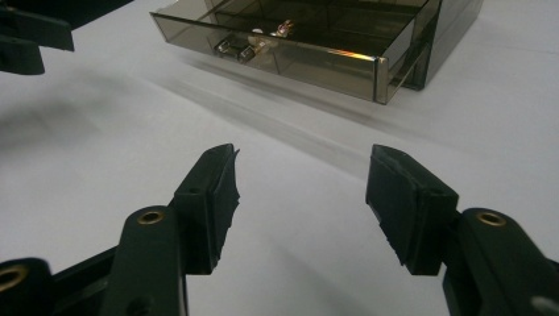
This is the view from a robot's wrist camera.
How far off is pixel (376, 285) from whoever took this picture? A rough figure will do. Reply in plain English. 129 mm or so.
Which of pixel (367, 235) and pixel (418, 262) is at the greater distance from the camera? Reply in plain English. Pixel (367, 235) is the more distant one.
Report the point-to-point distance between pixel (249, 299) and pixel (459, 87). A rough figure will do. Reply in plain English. Roughly 201 mm.
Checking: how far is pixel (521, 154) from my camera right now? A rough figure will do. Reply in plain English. I'd estimate 160 mm.
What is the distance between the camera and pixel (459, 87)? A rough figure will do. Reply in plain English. The depth is 208 mm.
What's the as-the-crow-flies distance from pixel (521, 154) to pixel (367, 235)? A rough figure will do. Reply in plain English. It comes to 102 mm.
